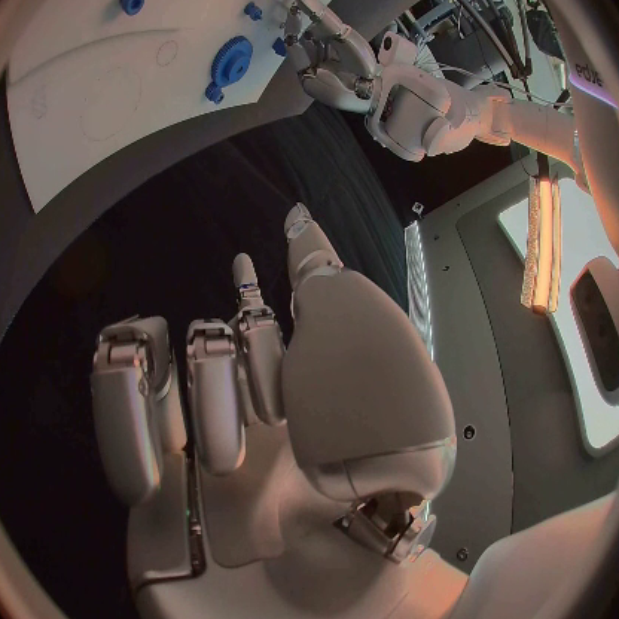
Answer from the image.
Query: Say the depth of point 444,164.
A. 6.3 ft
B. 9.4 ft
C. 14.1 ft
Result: A.
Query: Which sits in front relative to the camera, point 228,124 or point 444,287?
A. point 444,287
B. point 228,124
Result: B.
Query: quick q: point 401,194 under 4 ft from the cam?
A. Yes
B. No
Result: B.
